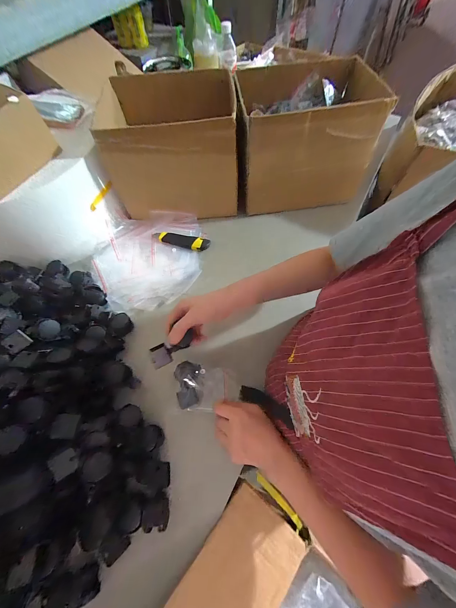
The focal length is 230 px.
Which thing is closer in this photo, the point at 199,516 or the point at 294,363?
the point at 294,363

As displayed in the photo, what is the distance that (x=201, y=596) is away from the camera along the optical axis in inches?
13.38

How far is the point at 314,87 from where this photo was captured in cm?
60.0

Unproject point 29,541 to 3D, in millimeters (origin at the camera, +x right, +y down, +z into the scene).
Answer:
(-260, 311, 301)

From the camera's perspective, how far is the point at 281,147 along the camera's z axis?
51.3 cm

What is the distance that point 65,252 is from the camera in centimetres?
58.6

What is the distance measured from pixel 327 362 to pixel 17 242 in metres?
0.698

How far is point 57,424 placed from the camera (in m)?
0.359

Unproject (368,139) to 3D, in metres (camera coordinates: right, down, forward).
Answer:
(0.320, -0.376, 0.525)

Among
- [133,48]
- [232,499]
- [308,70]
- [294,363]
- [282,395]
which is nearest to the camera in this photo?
[294,363]

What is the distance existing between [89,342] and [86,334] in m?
0.025

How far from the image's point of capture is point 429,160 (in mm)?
570

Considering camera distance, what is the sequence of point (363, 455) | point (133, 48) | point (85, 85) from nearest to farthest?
1. point (363, 455)
2. point (85, 85)
3. point (133, 48)

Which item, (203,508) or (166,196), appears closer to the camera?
(203,508)

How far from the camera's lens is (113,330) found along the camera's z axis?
1.646 feet

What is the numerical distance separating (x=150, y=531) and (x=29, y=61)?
1.205 metres

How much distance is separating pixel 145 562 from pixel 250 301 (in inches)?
17.36

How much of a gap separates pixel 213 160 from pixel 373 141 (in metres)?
0.372

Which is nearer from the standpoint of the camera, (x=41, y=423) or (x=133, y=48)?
(x=41, y=423)

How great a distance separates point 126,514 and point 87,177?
0.663m

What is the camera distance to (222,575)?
0.358 metres

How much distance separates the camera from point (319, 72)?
569 millimetres

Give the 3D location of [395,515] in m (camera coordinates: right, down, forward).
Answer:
(0.120, 0.151, 0.164)
